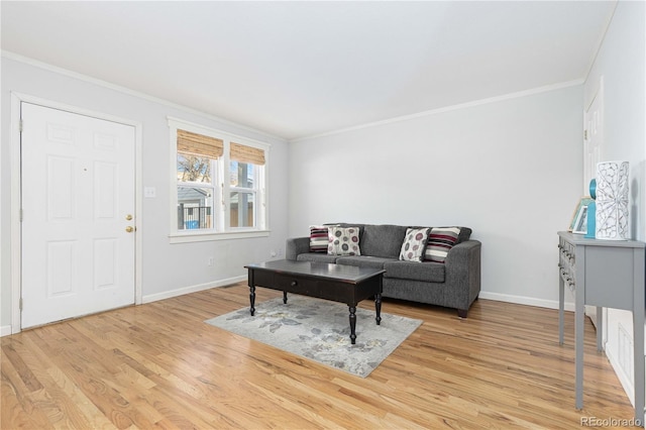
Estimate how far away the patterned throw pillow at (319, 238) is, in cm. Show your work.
Endpoints: (318, 225), (318, 252)
Physical size ~ 36.6 cm
Size in the image = 252 - 225 = 27 px
Focal length ~ 320 px
Distance = focal length * physical size / size in the image = 320 * 36.6 / 27 = 433.8 cm
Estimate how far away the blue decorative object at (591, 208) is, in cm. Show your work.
Endpoints: (592, 178), (590, 238)
Physical size ~ 32.6 cm
Size in the image = sqrt((592 - 590)**2 + (238 - 178)**2) = 60 px
Distance = focal length * physical size / size in the image = 320 * 32.6 / 60 = 173.9 cm
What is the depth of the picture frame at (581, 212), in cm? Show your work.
Endpoints: (583, 196), (576, 233)
Physical size ~ 24.9 cm
Size in the image = sqrt((583 - 576)**2 + (233 - 196)**2) = 38 px
Distance = focal length * physical size / size in the image = 320 * 24.9 / 38 = 209.7 cm
